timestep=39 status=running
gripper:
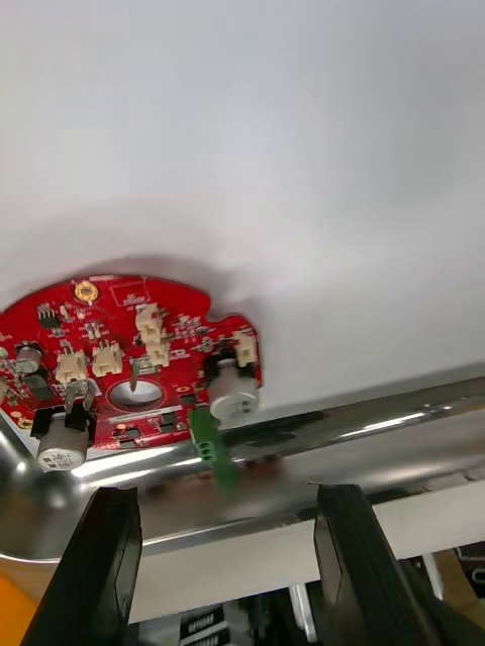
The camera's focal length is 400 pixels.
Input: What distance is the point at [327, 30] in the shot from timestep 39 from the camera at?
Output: 0.093 m
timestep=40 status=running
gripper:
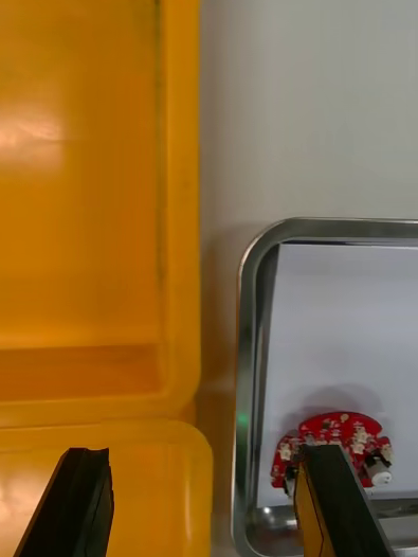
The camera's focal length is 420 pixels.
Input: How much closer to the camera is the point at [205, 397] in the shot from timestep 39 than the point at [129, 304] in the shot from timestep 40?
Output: 0.140 m
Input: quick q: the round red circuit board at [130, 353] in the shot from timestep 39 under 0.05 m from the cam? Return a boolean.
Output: false
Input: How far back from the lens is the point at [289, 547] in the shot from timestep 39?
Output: 0.231 m
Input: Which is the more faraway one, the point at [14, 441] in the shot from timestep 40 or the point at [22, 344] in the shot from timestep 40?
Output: the point at [22, 344] in the shot from timestep 40
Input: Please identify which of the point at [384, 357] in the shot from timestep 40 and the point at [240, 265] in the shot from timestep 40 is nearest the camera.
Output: the point at [240, 265] in the shot from timestep 40
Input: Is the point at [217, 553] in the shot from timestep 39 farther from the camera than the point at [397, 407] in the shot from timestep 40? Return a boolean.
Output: false
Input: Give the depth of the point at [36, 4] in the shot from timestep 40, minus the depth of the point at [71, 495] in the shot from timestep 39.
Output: 0.079 m
